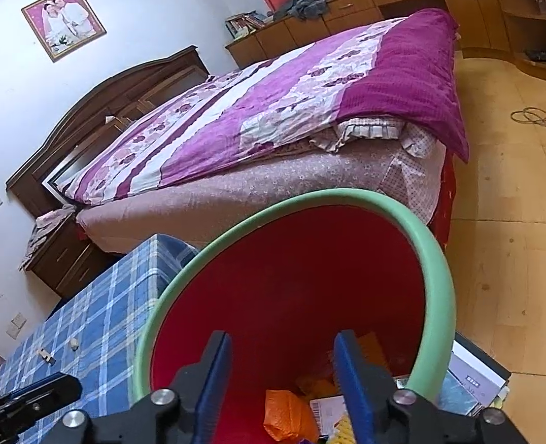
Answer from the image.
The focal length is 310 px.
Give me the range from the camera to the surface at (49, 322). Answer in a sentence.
From the viewpoint of this photo, the surface at (49, 322) is 0.469 meters away.
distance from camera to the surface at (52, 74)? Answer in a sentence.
Looking through the camera, the surface at (52, 74) is about 1.734 meters away.
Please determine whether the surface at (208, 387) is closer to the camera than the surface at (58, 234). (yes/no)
yes
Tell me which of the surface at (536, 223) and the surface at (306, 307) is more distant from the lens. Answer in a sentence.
Of the surface at (536, 223) and the surface at (306, 307), the camera is farther from the surface at (536, 223).
